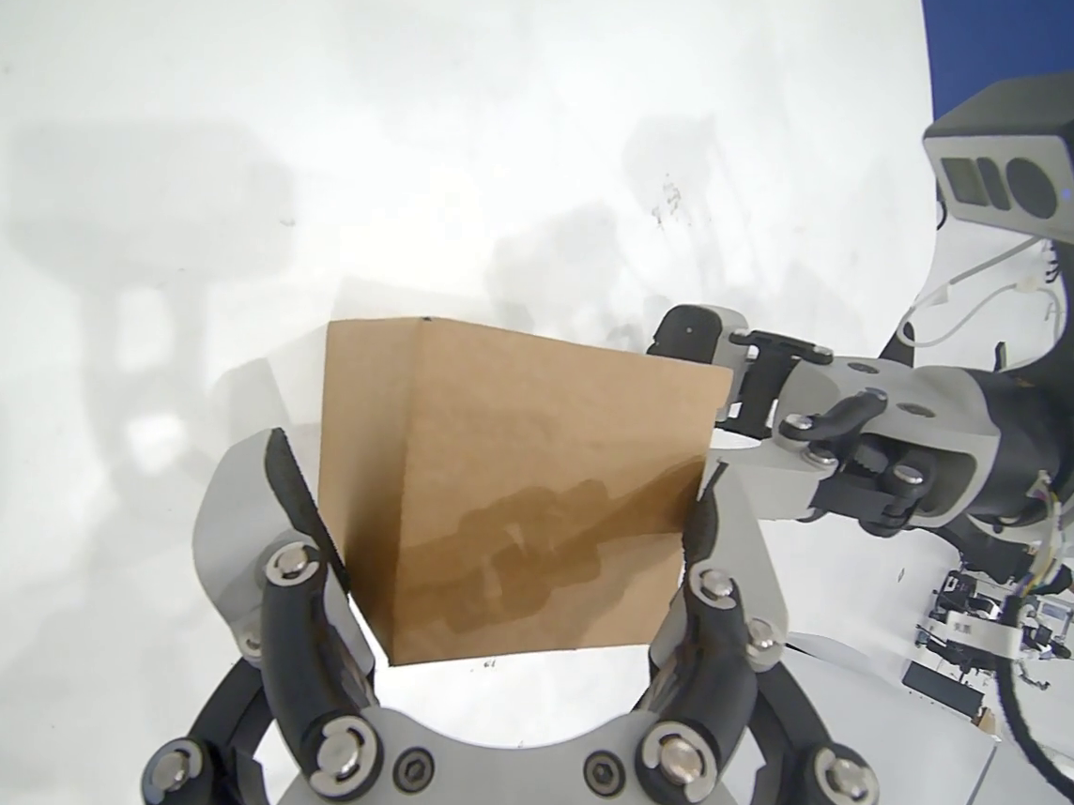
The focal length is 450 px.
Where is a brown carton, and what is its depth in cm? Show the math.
Position in the image: (509, 487)
Endpoints: (476, 656), (532, 336)
Apparent size = √((532 - 476)² + (656 - 336)²) = 325 px
Physical size ≈ 7.9 cm
Distance = focal length · physical size / apparent size = 450 · 7.9 / 325 = 10.9 cm
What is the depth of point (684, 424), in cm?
11.7
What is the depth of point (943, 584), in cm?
513.8
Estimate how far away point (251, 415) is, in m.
0.147
